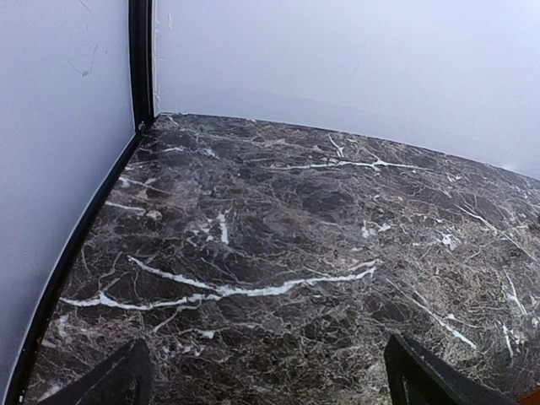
- Which one is farther, camera-wise: the spot at column 109, row 186 or the spot at column 113, row 375?
[a] the spot at column 113, row 375
[b] the spot at column 109, row 186
- b
- What's the camera depth reading for the spot at column 88, row 232?
[a] 105 mm
[b] 161 mm
[c] 246 mm
- c
- Give the 3D distance separating the spot at column 408, row 330 and the spot at column 132, row 31.
[a] 820 mm
[b] 2018 mm
[c] 523 mm
[d] 1286 mm
- c
- Say which is more distant from the camera: the spot at column 132, row 31 or the spot at column 375, row 294.
[a] the spot at column 132, row 31
[b] the spot at column 375, row 294
- a
